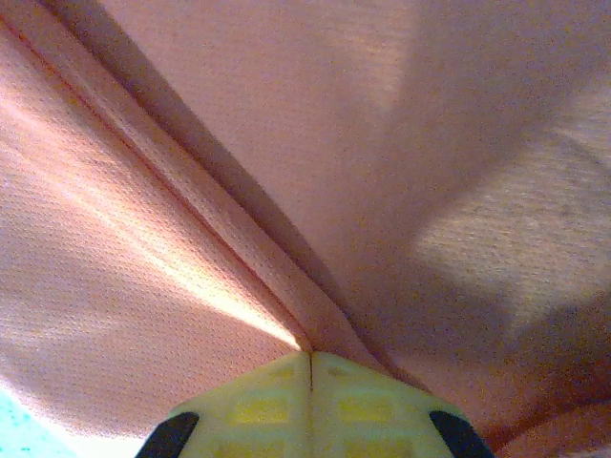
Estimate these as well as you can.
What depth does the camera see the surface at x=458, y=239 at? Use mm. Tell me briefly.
Maybe 86 mm.
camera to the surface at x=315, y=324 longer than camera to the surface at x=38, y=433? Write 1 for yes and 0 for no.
0
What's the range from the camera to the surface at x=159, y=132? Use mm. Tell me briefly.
Roughly 87 mm from the viewpoint.
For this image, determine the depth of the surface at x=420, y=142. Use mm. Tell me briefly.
Estimated at 80 mm.
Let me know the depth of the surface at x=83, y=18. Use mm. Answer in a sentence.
It's about 83 mm away.
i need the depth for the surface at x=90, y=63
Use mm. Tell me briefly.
Looks like 83 mm.
